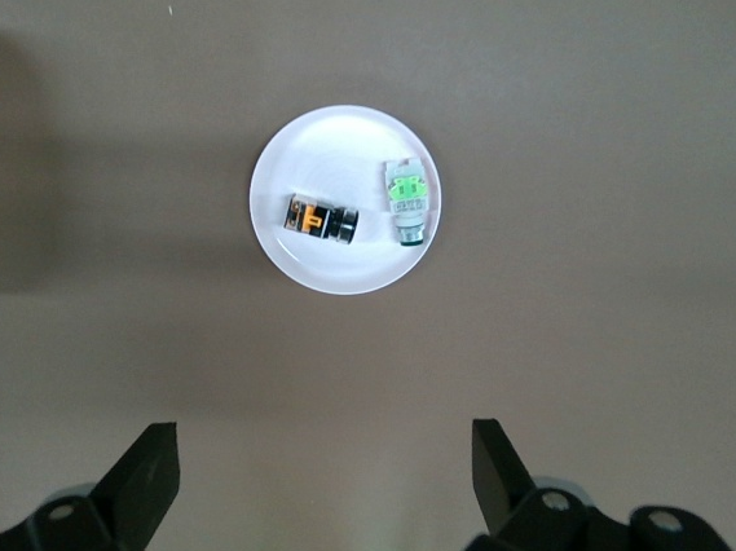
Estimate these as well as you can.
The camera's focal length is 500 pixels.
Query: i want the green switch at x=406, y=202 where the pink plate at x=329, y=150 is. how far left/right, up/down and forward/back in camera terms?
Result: Left by 0.073 m, up by 0.050 m, forward by 0.008 m.
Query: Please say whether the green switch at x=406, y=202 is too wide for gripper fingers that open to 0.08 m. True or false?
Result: False.
